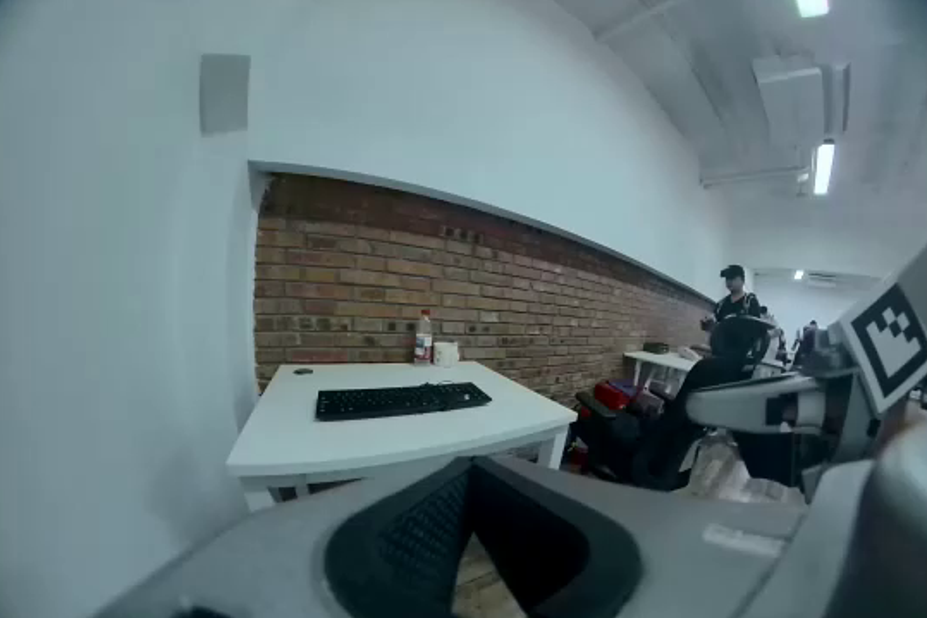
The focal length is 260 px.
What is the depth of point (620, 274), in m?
1.674
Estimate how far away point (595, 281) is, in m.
1.547
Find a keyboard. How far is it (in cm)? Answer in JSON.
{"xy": [399, 401], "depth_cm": 60.9}
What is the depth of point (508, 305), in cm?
124.3
